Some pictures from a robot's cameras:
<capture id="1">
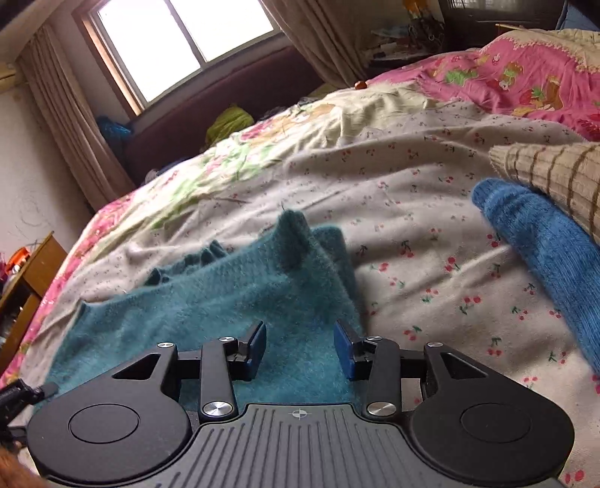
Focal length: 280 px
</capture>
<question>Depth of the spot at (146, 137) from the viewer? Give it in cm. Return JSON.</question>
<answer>{"answer_cm": 184.0}</answer>
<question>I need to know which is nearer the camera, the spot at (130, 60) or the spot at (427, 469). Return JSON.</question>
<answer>{"answer": "spot at (427, 469)"}</answer>
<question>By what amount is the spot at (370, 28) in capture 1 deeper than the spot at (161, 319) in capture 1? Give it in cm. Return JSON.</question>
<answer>{"answer_cm": 111.0}</answer>
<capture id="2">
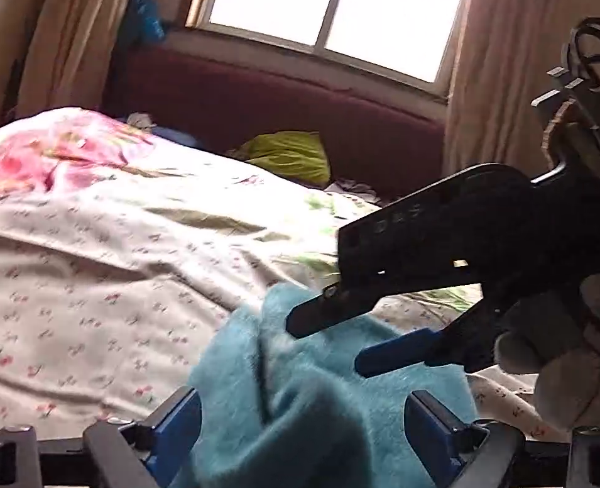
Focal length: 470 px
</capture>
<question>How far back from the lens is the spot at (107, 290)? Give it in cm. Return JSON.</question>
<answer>{"answer_cm": 42.5}</answer>
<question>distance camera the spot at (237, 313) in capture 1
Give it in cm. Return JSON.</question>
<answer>{"answer_cm": 22.3}</answer>
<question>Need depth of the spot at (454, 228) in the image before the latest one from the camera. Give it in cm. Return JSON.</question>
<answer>{"answer_cm": 21.8}</answer>
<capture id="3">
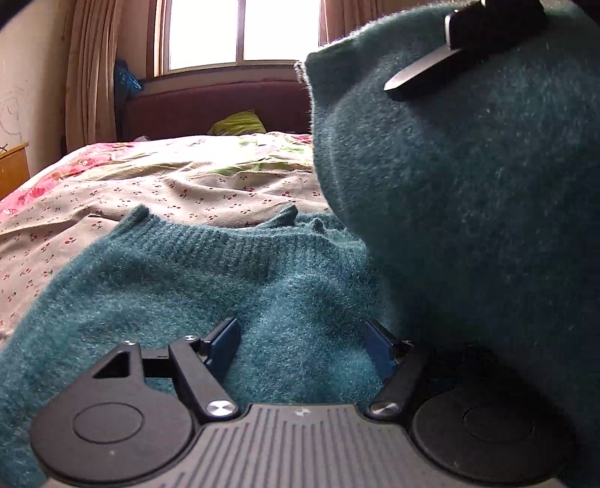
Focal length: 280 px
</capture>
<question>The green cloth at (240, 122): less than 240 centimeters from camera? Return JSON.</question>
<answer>{"answer": true}</answer>
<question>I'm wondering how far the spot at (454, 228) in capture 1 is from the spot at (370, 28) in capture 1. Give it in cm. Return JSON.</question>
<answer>{"answer_cm": 196.3}</answer>
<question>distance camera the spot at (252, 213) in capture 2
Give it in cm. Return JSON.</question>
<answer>{"answer_cm": 88.2}</answer>
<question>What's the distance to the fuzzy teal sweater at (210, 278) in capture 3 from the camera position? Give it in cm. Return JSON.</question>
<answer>{"answer_cm": 18.1}</answer>
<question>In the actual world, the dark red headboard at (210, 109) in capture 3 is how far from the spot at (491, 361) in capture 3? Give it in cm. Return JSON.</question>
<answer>{"answer_cm": 210.2}</answer>
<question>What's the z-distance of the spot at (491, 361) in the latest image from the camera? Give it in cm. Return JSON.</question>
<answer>{"answer_cm": 7.5}</answer>
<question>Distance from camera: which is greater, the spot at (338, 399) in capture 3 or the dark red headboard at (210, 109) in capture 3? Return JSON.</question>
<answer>{"answer": "dark red headboard at (210, 109) in capture 3"}</answer>
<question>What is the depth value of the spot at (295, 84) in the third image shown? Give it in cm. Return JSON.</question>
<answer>{"answer_cm": 173.0}</answer>
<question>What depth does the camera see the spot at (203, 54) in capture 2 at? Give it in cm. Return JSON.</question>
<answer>{"answer_cm": 223.0}</answer>
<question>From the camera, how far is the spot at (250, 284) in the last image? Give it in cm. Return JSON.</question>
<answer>{"answer_cm": 18.1}</answer>
